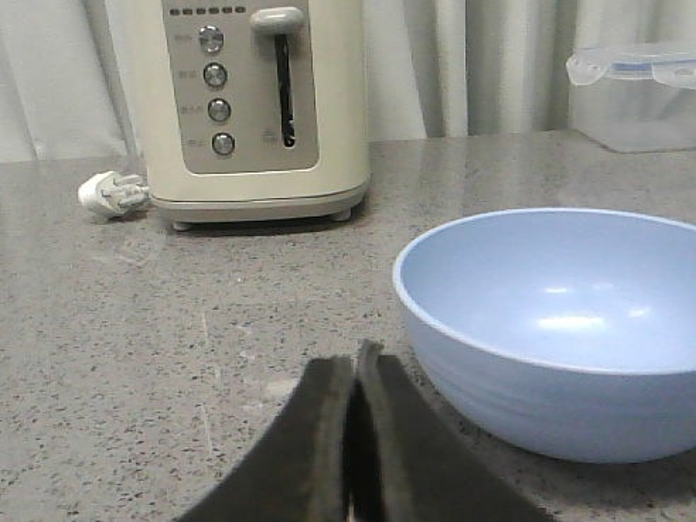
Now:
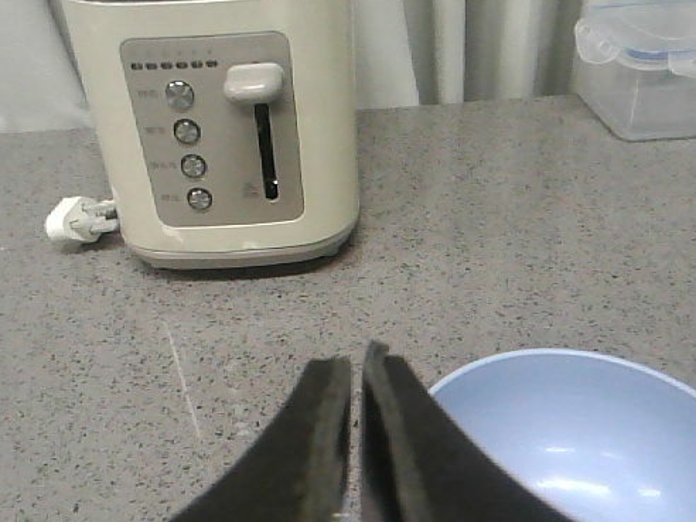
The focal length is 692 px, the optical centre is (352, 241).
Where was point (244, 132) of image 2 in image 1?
[266, 76]
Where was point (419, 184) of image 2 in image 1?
[426, 180]
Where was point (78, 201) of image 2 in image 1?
[110, 175]
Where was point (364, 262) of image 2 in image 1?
[374, 226]
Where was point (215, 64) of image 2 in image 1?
[243, 9]
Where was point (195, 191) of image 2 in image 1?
[220, 136]
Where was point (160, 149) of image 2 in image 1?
[190, 92]
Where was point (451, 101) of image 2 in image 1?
[457, 134]
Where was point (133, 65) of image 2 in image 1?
[172, 11]
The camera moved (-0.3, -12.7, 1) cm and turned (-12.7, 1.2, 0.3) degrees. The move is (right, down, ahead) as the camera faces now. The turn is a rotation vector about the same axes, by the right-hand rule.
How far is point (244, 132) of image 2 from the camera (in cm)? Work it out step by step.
Match in image 1: (266, 76)
Lens distortion: small
Corrected for the turn = (266, 76) rotated by (12.7, -1.2, -0.3) degrees = (242, -98)
Shift in y = -98 - 132 = -230 px
Pixels from centre = -98 - 241 = -339 px
Depth = (focal length · move down - pixels from centre · move ahead) / shift = (692 · (-12.7) - (-339) · 1) / (-230) = (-8788.4 - (-339)) / (-230) = -8449.4 / (-230) = 36.7 cm
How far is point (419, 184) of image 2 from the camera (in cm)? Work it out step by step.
Match in image 1: (426, 180)
Lens distortion: small
Corrected for the turn = (426, 180) rotated by (12.7, -1.2, -0.3) degrees = (414, 20)
Shift in y = 20 - 184 = -164 px
Pixels from centre = 20 - 241 = -221 px
Depth = (focal length · move down - pixels from centre · move ahead) / shift = (692 · (-12.7) - (-221) · 1) / (-164) = (-8788.4 - (-221)) / (-164) = -8567.4 / (-164) = 52.2 cm
